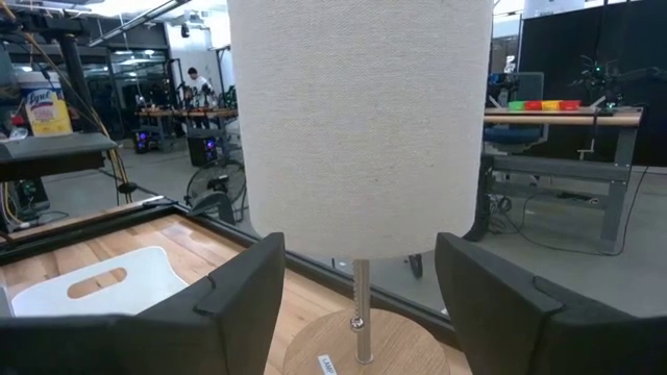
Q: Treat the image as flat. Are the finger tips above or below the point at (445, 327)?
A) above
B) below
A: A) above
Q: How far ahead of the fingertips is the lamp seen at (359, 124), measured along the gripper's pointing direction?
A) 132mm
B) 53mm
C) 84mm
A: C) 84mm
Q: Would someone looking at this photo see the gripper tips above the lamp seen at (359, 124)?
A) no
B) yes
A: A) no
